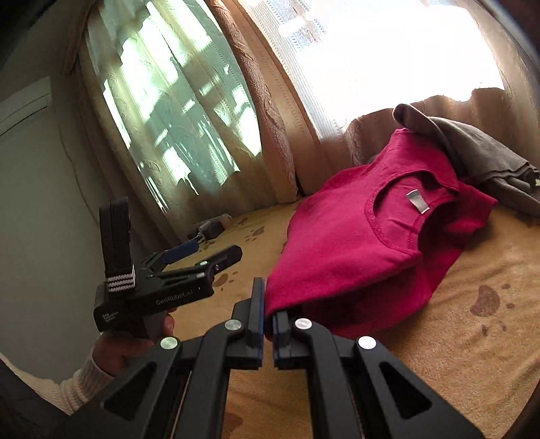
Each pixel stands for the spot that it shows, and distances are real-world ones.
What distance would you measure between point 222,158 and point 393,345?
709 millimetres

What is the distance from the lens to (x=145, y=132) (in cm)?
75.8

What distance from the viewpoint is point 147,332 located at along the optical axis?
0.493ft

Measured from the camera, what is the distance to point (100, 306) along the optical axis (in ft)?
0.41

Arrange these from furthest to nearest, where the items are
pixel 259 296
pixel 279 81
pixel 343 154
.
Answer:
pixel 343 154 → pixel 279 81 → pixel 259 296

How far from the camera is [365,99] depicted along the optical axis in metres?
0.38

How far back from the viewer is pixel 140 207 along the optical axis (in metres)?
1.02

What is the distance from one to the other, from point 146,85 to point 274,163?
651mm

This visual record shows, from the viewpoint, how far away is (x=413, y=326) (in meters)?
0.14

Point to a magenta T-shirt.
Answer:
(351, 243)

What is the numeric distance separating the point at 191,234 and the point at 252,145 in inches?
16.75

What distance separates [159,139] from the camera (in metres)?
0.77

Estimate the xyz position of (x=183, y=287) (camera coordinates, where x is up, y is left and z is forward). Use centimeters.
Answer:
(-4.6, 6.5, 15.0)

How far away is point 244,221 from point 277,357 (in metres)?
0.64

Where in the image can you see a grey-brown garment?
[486,158]

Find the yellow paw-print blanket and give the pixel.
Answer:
(465, 337)

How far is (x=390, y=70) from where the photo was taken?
0.996 feet

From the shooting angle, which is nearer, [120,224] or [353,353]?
[353,353]

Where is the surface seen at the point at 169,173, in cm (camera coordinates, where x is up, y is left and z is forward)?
(25.1, 43.8, 85.3)

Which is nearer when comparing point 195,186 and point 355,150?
point 355,150
